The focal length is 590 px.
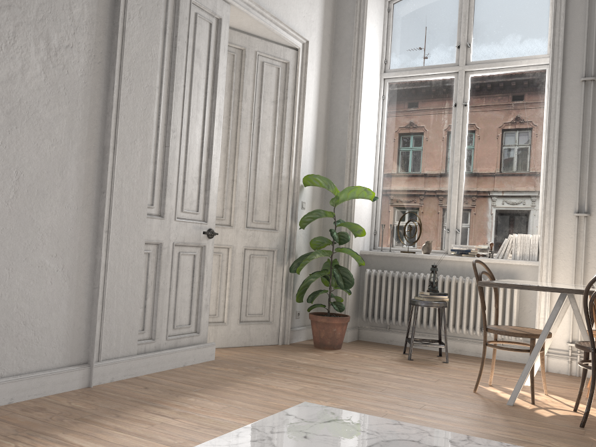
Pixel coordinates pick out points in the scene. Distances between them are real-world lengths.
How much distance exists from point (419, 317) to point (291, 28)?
9.81 feet

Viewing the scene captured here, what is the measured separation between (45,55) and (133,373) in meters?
2.02

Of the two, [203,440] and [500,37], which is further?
[500,37]

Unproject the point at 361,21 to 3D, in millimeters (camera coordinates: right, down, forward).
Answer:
(657, -2098, 6159)

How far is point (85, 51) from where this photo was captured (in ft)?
11.4

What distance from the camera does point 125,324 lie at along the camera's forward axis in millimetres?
3834

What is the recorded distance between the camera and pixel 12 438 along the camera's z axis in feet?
8.47

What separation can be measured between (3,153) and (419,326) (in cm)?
404

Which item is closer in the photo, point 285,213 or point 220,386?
point 220,386

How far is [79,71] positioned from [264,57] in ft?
7.61

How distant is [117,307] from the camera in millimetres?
3771

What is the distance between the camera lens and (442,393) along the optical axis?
3962mm

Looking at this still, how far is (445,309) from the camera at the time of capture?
5.62 m

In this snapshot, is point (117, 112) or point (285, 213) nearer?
point (117, 112)

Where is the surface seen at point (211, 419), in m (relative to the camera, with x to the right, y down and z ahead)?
(-0.45, 1.01, 3.05)

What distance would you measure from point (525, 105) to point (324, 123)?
1991mm

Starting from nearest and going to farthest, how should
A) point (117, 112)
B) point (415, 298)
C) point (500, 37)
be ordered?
point (117, 112) < point (415, 298) < point (500, 37)

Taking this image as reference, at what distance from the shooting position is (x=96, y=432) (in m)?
2.73

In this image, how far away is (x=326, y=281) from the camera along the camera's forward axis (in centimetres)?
585

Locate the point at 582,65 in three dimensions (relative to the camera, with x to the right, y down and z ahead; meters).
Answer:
(2.45, -1.36, 5.11)

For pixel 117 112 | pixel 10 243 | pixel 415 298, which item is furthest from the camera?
pixel 415 298

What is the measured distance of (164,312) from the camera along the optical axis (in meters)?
4.18

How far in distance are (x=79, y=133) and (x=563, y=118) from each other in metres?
3.98
